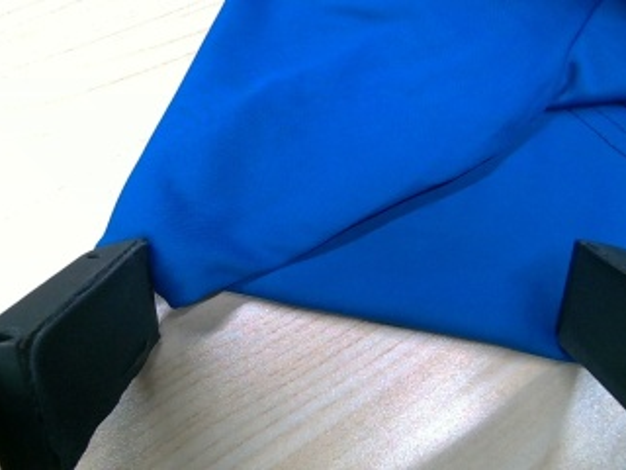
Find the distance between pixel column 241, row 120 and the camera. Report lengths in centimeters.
10.2 cm
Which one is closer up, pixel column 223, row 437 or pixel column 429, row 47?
Pixel column 223, row 437
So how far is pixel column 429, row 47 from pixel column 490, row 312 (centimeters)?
8.0 cm
